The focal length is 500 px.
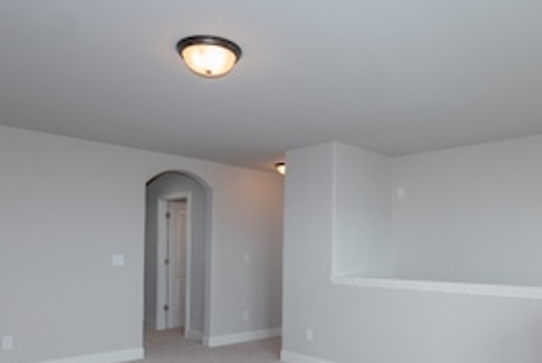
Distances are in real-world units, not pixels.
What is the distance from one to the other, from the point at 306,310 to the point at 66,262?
2512mm

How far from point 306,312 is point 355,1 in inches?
142

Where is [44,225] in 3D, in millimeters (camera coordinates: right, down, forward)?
(-2212, 480, 5139)

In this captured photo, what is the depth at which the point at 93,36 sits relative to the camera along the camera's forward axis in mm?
2909

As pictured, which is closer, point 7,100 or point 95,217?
point 7,100

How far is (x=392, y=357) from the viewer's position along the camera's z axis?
172 inches

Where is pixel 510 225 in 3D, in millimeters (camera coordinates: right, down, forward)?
(2390, 459, 4823)

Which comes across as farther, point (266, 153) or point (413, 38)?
point (266, 153)

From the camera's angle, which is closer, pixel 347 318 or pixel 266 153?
pixel 347 318

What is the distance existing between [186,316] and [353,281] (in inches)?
125

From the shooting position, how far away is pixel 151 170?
5962mm

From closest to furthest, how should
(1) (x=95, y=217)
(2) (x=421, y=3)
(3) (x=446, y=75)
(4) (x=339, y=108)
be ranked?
(2) (x=421, y=3), (3) (x=446, y=75), (4) (x=339, y=108), (1) (x=95, y=217)

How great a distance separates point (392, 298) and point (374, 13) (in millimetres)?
2774

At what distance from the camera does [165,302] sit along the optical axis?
7.69 metres

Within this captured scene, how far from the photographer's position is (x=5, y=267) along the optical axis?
16.0 ft

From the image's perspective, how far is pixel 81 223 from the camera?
538 cm

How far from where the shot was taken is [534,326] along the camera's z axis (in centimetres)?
352

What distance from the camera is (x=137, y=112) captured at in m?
4.35

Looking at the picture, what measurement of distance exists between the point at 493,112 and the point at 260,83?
1956 millimetres

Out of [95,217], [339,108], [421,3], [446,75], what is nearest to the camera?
[421,3]

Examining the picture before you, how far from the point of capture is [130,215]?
5.72m

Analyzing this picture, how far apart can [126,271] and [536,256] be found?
426cm

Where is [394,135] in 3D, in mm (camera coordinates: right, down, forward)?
(1231, -419, 4940)
